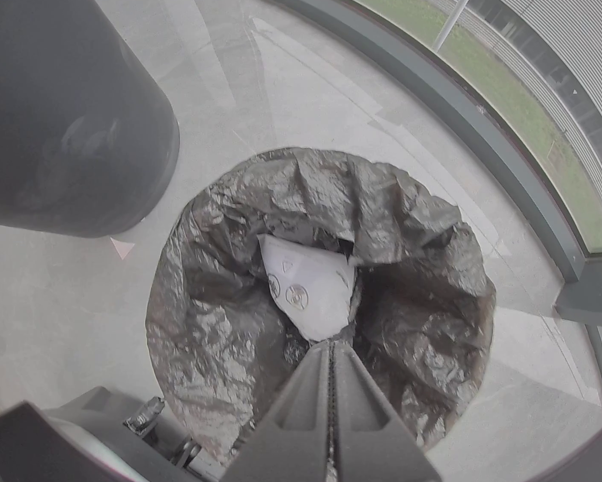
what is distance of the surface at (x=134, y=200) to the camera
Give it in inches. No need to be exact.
roughly 12 inches

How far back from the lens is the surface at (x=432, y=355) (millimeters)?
roughly 132 millimeters

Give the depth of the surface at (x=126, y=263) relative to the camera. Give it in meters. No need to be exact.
roughly 0.37 meters

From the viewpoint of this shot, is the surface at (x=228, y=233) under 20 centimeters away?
yes

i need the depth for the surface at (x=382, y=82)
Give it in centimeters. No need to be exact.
roughly 37 centimeters

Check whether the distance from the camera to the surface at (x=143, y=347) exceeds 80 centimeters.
no

